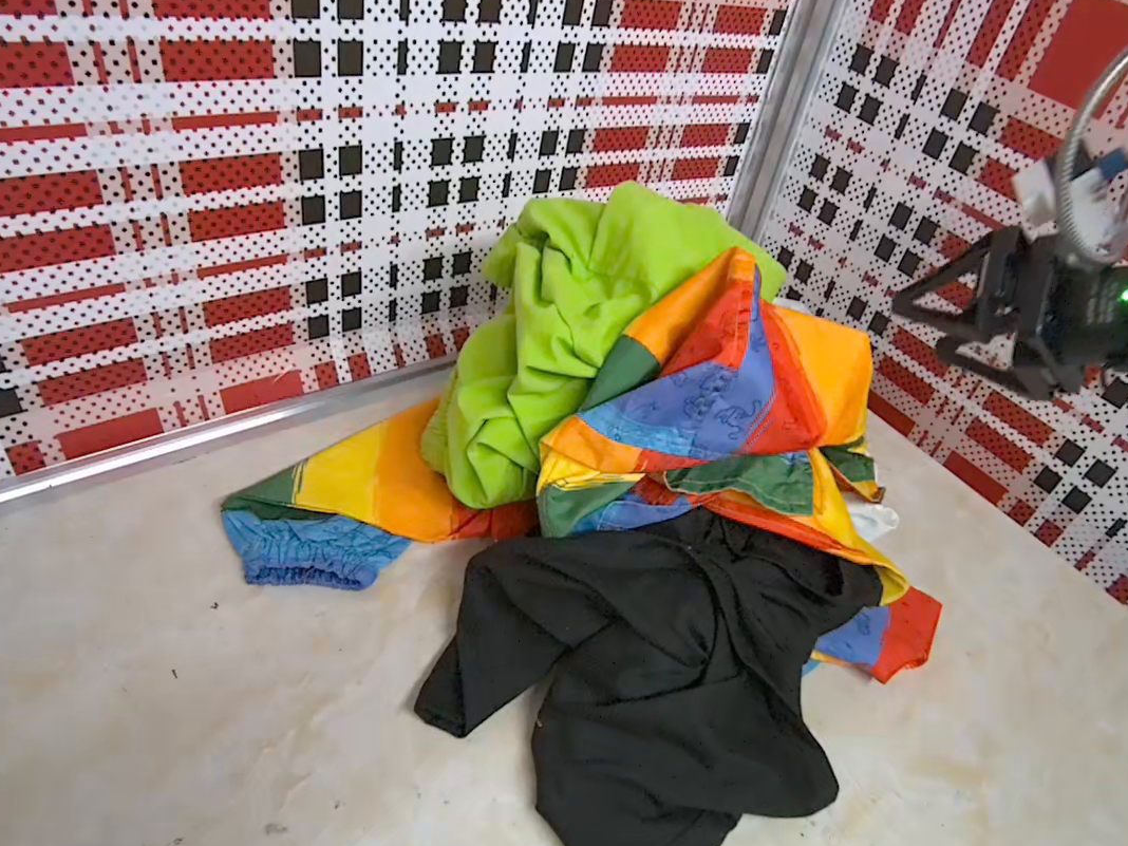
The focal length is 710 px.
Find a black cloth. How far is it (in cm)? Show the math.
Pixel: (671, 618)
Edge pixels: (457, 628), (828, 763)
Size in pixels = √((828 − 457)² + (763 − 628)²) = 395 px
Physical size ≈ 24.5 cm
Depth = focal length × physical size / size in pixels = 710 × 24.5 / 395 = 44.0 cm
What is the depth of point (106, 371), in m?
0.525
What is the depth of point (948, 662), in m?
0.556
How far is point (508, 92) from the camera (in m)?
0.588
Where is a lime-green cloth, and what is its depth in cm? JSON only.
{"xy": [586, 261], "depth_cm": 51.3}
